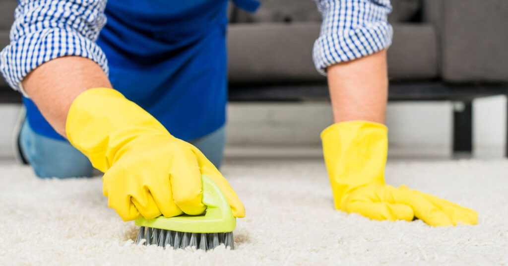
The yellow rubber glove @ (140, 158) vs the sofa cushion @ (296, 53): is the first one farther from the camera? True or false?
False.
Which is nearer in depth, the scrub brush @ (193, 225) or the spot at (375, 129)?
scrub brush @ (193, 225)
How far is the green brush handle @ (203, 221) from where the picture was taken? In centimetres, please.
75.9
Estimate the distance between the camera and the spot at (470, 39). In centimetres, please.
191.9
Find the distance between the spot at (88, 20) and the camera. In centimetres, please.
98.9
depth of the spot at (35, 17)
In centimetres, please.
94.8
